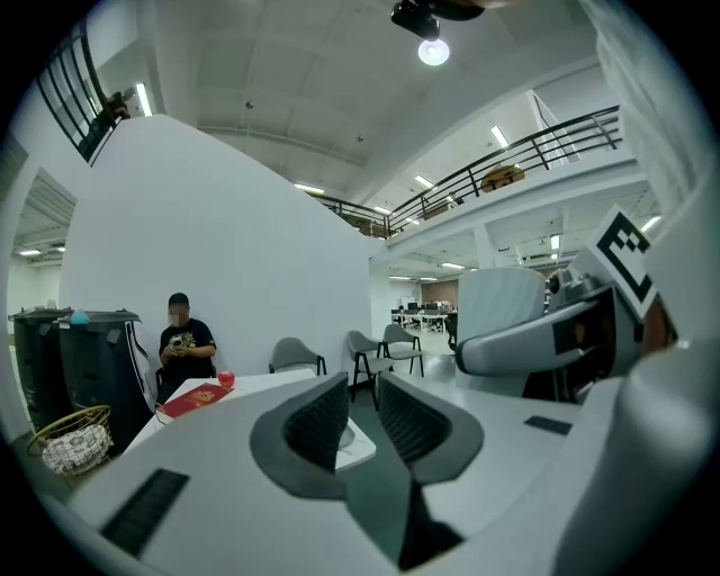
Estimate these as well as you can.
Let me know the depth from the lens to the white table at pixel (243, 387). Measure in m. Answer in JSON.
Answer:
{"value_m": 0.64}
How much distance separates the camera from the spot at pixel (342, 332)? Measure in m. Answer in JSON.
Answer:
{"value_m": 1.94}
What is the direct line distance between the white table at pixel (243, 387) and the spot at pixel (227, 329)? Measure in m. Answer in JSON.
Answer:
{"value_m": 0.95}
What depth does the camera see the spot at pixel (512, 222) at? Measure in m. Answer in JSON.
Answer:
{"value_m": 2.17}
